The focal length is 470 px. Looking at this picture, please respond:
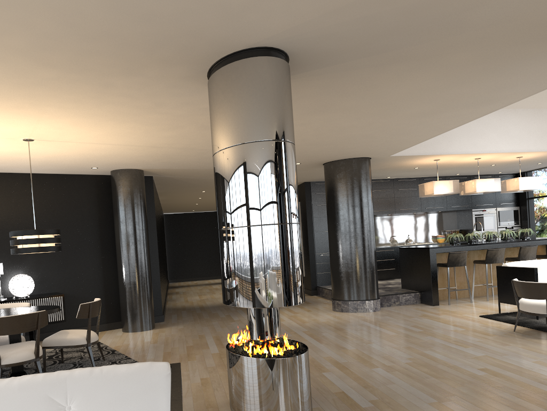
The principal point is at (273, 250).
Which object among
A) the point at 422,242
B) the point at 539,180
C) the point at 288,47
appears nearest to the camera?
the point at 288,47

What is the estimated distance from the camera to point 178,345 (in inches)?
259

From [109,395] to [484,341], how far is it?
4758mm

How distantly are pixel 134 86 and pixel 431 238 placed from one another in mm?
10377

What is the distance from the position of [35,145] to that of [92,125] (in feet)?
4.07

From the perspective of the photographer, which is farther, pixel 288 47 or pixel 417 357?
pixel 417 357

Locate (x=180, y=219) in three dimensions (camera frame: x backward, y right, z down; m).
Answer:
(-18.74, -3.68, -1.23)

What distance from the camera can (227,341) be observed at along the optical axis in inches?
152

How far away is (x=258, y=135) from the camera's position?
3338 mm

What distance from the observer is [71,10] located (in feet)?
8.71

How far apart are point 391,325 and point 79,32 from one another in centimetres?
562

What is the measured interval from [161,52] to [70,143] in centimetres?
303

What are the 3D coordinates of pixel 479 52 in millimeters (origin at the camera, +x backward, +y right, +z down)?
(-3713, 1621, -1557)

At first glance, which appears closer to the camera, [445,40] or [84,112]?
[445,40]

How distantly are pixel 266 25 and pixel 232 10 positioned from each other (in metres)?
0.30

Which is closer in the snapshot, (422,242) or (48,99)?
(48,99)

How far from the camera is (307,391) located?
3485 mm

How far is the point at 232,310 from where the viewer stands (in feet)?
31.9

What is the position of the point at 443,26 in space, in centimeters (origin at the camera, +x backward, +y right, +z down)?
(-319, 115, -151)

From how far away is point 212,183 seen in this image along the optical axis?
10.4 meters

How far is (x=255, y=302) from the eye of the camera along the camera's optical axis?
3399 mm

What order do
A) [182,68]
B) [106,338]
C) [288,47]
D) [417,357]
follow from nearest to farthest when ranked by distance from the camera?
[288,47] → [182,68] → [417,357] → [106,338]

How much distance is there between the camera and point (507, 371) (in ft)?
14.6
